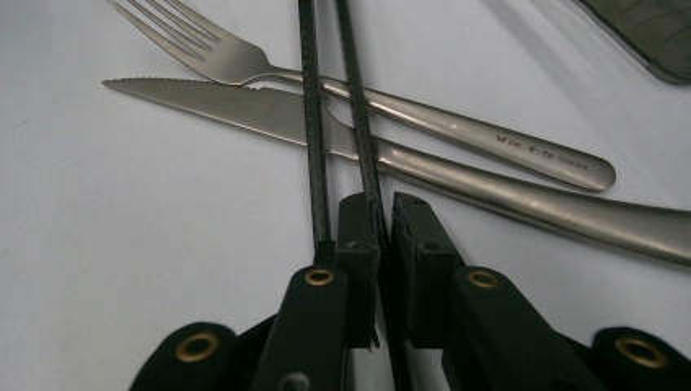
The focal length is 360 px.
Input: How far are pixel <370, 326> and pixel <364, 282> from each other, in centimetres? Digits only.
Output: 0.9
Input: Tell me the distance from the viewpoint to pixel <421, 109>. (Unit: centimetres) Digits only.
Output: 12.7
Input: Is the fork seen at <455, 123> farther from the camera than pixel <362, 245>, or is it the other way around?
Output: fork seen at <455, 123>
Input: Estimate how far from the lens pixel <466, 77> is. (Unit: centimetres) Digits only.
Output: 13.4
